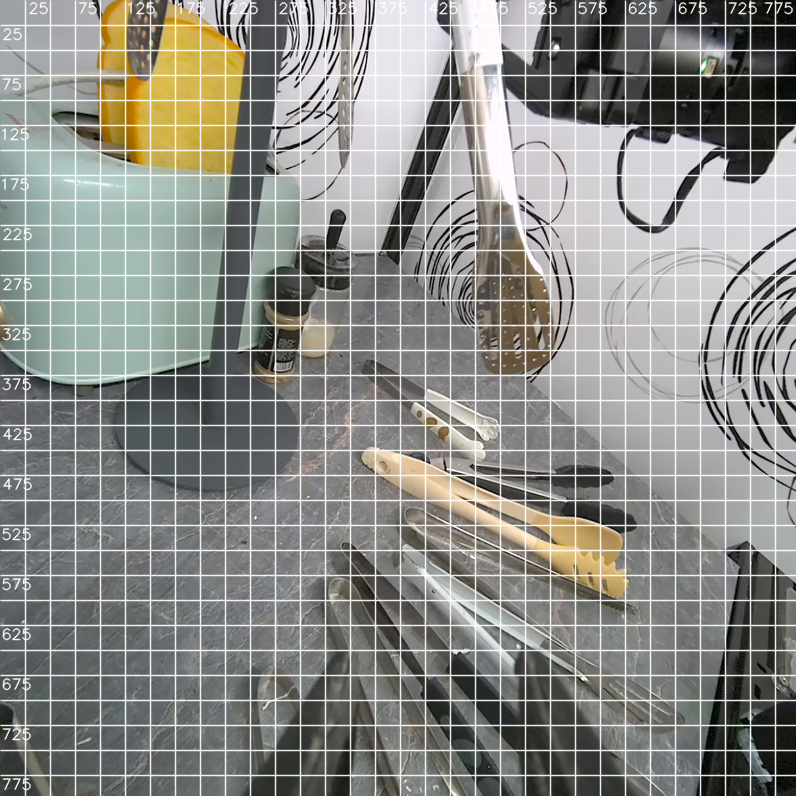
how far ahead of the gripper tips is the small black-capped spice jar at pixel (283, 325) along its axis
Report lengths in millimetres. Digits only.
346

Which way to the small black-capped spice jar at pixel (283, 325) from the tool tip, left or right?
left

